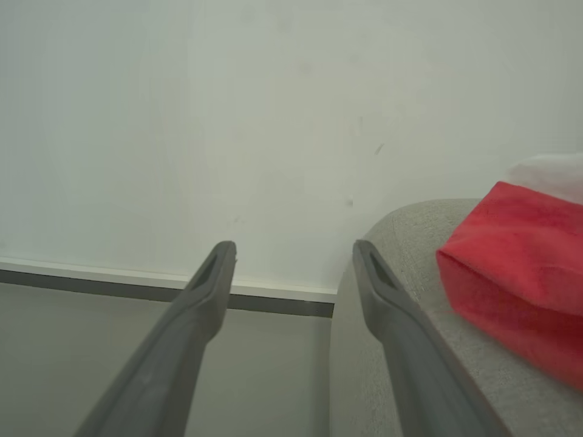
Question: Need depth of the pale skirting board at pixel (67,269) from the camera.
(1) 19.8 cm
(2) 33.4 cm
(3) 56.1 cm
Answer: (3) 56.1 cm

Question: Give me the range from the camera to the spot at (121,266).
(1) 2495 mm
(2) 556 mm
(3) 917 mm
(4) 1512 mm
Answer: (2) 556 mm

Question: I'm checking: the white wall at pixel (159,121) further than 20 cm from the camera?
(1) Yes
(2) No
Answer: (1) Yes

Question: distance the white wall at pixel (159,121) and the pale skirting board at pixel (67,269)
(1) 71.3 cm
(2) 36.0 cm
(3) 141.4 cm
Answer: (2) 36.0 cm

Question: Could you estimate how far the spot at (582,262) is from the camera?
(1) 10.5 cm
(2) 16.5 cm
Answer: (1) 10.5 cm

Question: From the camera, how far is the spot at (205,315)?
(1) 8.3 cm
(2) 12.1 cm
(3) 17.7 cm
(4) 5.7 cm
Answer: (1) 8.3 cm

